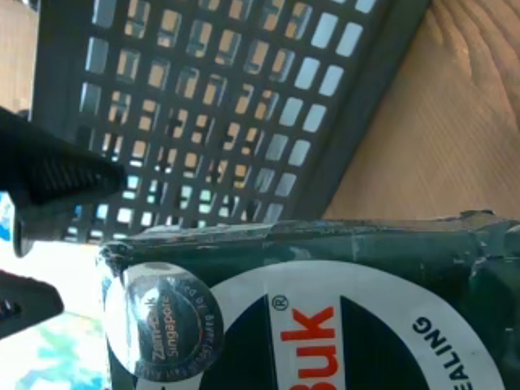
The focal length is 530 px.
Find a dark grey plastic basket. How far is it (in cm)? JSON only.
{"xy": [213, 80], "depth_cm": 42.5}
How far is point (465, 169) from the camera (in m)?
0.328
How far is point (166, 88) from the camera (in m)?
0.421
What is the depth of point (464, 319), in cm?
6.8
